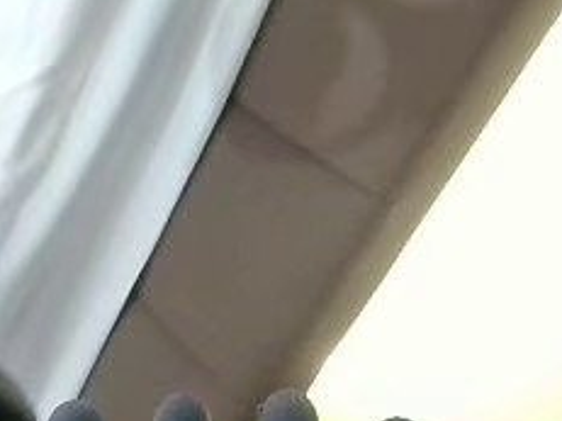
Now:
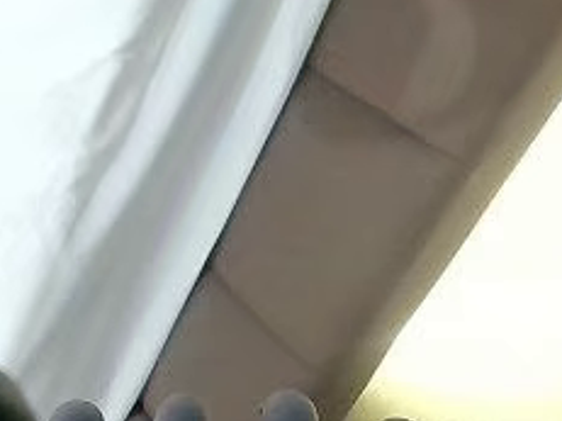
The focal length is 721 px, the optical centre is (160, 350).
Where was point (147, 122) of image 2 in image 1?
[70, 148]
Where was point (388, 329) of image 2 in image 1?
[311, 360]
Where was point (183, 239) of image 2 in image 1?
[109, 266]
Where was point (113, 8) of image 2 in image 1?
[34, 31]
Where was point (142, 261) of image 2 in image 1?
[66, 287]
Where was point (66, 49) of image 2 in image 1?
out of view
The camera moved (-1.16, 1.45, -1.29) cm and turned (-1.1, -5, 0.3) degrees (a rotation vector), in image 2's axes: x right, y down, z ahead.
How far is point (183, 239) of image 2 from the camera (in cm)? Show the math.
Match in image 1: (109, 266)
Lens distortion: small
Corrected for the turn = (109, 266) rotated by (1.1, 5, -0.3) degrees = (171, 252)
Parallax in y = 252 - 239 = 13 px
Pixels from centre = 252 - 350 = -98 px
Depth = (focal length * move down - pixels from centre * move ahead) / parallax = (721 * 1.45 - (-98) * (-1.29)) / 13 = (1045.45 - 126.42) / 13 = 919.03 / 13 = 70.7 cm
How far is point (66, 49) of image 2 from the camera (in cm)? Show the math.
Match in image 1: out of view, so can't triangulate
Depth: about 60.5 cm
